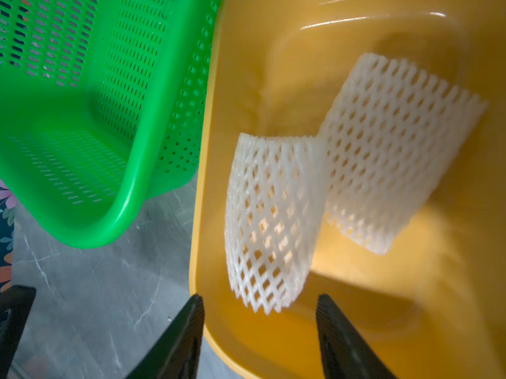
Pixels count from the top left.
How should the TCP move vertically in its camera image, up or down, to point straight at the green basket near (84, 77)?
up
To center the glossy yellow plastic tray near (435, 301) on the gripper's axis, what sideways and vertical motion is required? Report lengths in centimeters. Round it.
12 cm to the right, then 4 cm down
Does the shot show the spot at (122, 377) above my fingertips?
no
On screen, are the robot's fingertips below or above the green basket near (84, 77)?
below
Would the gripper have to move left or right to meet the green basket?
left
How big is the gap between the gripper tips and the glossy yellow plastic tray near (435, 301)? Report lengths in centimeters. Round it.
about 13 cm
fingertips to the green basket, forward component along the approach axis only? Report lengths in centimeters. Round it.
about 23 cm
